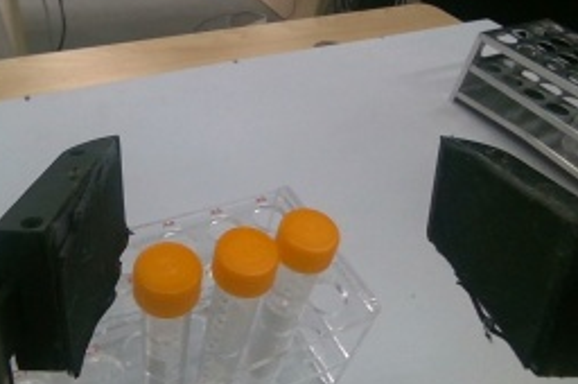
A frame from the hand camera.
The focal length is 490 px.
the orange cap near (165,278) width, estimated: 1.9 centimetres.
